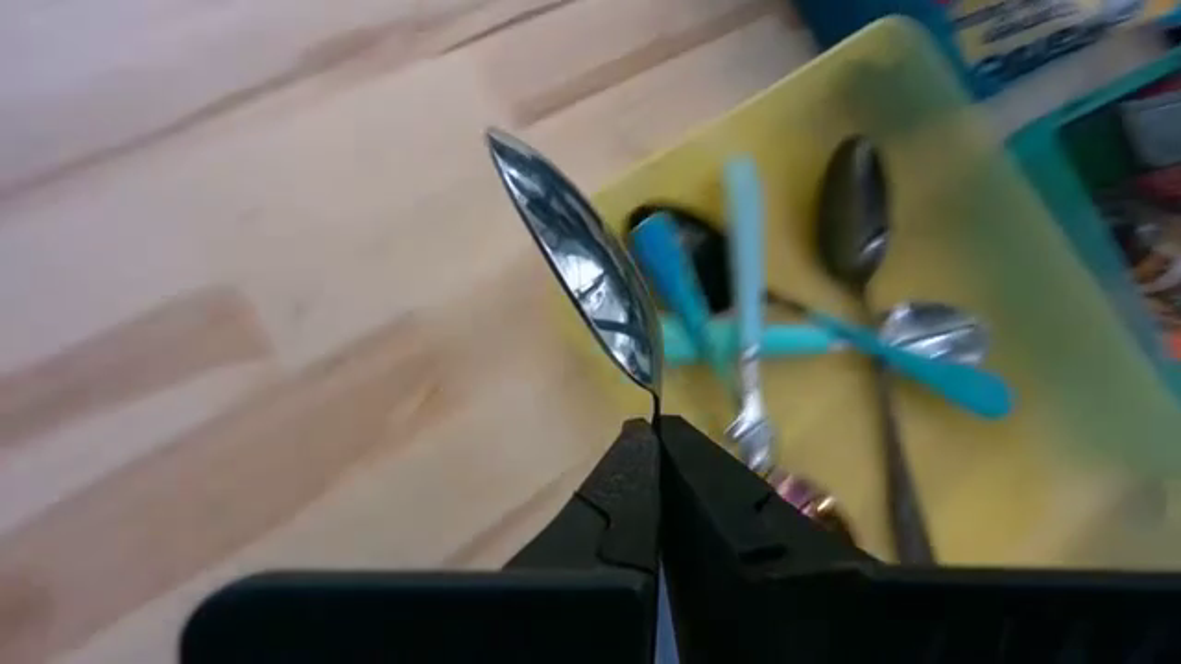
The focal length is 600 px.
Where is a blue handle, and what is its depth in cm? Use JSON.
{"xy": [966, 384], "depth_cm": 27.3}
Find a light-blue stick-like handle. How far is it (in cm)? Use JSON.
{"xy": [657, 249], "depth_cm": 24.5}
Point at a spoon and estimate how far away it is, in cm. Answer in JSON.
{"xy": [855, 200], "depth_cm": 28.0}
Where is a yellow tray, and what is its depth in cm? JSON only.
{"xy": [1026, 476], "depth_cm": 30.7}
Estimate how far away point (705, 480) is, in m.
0.079
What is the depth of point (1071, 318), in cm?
26.7
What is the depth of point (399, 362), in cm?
22.7
